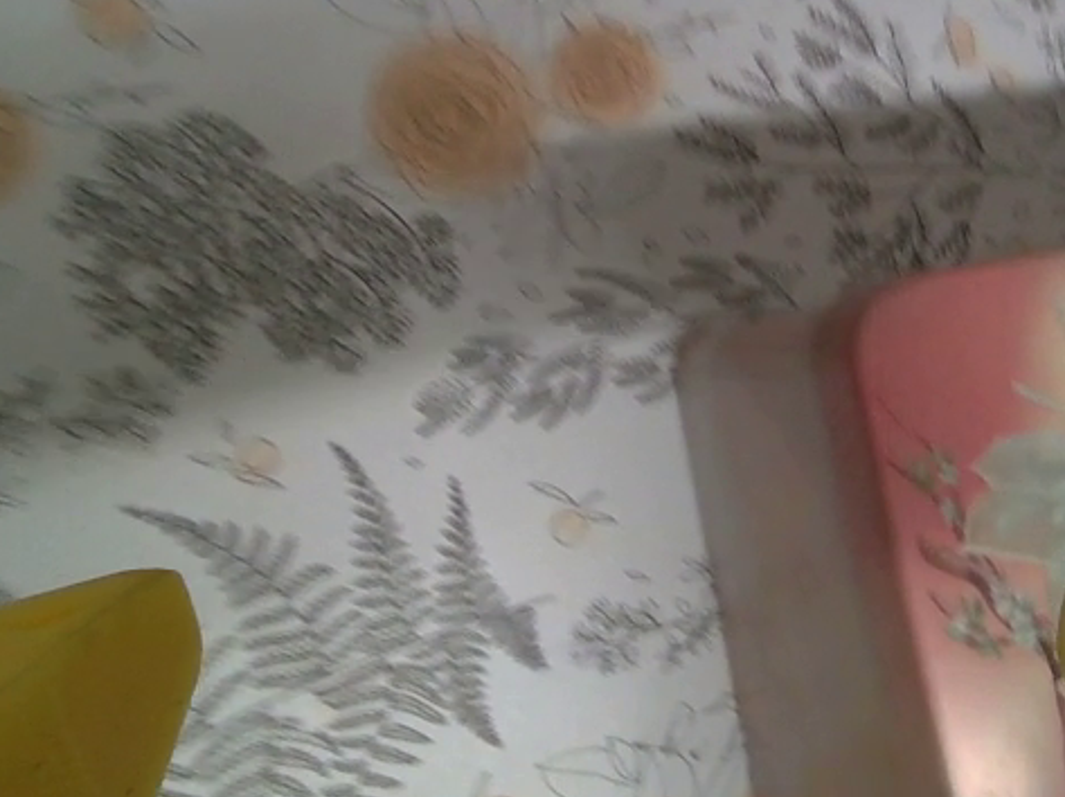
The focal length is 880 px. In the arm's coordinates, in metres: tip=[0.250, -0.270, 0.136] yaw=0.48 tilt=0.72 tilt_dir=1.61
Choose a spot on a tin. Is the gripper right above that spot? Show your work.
Tin: at (1057, 487)
Spot straight below the gripper: (448, 520)
Error right in the picture ≈ 0.093 m
Error up in the picture ≈ 0.008 m
Picture right, in the arm's axes = (cos(yaw), sin(yaw)) = (cos(0.48), sin(0.48)) = (0.887, 0.462)
Picture up, in the arm's axes = (-sin(yaw), cos(yaw)) = (-0.462, 0.887)
Move = error right * picture right + error up * picture up = 0.093 * (0.887, 0.462) + 0.008 * (-0.462, 0.887) = (0.079, 0.050) m
Goal = tip + move = (0.250, -0.270) + (0.079, 0.050) = (0.329, -0.220) m
Length of the move = sqrt(0.079^2 + 0.050^2) = 0.093 m
Lined up (within 0.02 m)? 0.093 >= 0.02, so no
